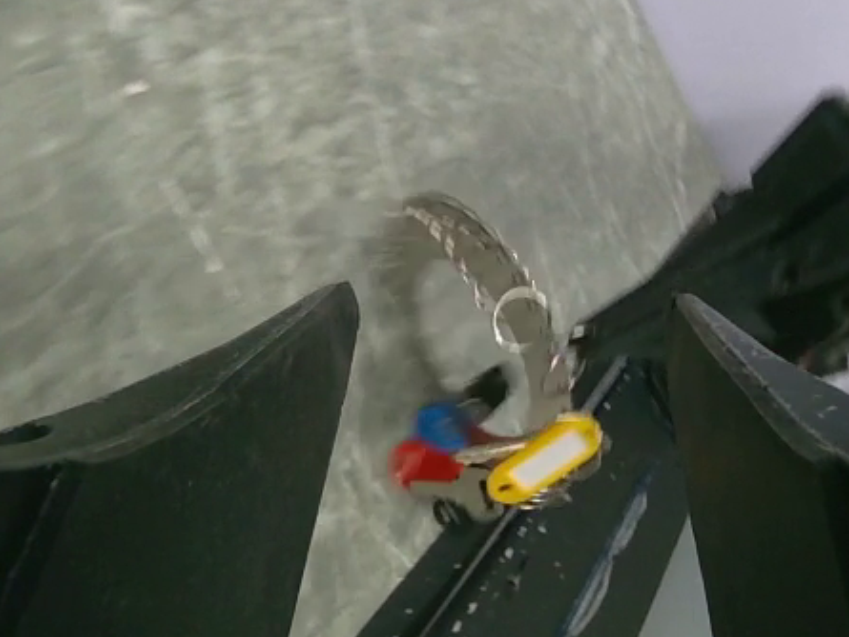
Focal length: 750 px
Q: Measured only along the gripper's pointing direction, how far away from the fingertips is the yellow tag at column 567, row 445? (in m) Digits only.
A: 0.032
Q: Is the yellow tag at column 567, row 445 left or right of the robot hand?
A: right
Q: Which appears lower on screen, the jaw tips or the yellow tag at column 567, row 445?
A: the yellow tag at column 567, row 445
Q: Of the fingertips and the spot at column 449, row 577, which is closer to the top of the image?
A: the fingertips
